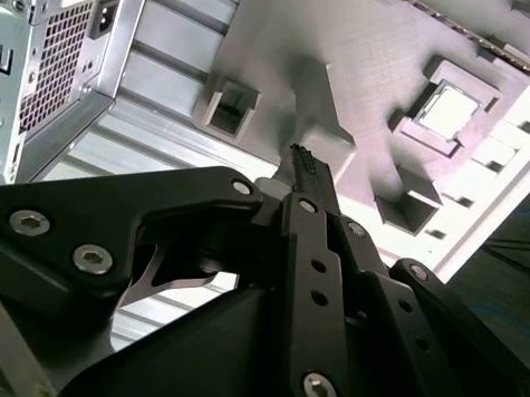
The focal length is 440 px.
How wide is the cpu at <447, 110>, so I know how far to open the claw? [metres]
Answer:
That'd be about 0.035 m.
